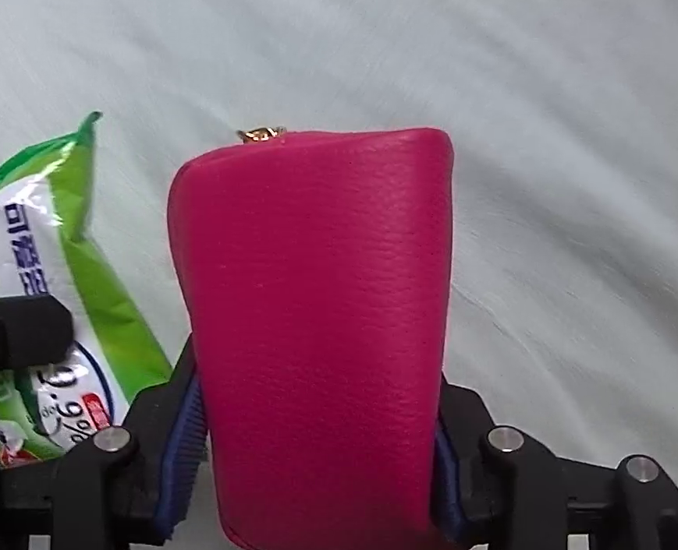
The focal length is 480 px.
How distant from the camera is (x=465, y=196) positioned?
171mm

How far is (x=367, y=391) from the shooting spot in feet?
0.261

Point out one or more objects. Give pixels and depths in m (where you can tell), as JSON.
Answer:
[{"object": "wipes pack", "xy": [44, 270]}, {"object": "pink zip pouch", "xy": [319, 317], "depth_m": 0.079}]

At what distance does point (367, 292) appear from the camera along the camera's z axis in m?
0.077

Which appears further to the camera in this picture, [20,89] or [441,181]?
[20,89]

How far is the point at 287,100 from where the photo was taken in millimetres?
182

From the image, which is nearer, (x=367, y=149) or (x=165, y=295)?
(x=367, y=149)

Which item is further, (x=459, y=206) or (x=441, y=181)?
(x=459, y=206)

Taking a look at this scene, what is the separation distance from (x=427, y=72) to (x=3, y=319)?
0.170 metres

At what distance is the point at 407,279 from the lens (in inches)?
3.02

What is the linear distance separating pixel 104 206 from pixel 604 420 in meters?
0.225

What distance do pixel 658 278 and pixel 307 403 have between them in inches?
6.04

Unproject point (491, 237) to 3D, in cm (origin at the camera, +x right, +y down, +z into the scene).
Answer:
(5.6, -1.3, 16.9)

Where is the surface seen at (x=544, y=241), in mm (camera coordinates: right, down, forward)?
(77, -11, 167)

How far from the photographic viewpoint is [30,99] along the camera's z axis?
0.653 ft

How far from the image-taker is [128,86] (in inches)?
7.57

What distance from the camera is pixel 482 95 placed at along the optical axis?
17.3cm

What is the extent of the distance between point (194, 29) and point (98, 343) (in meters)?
0.150
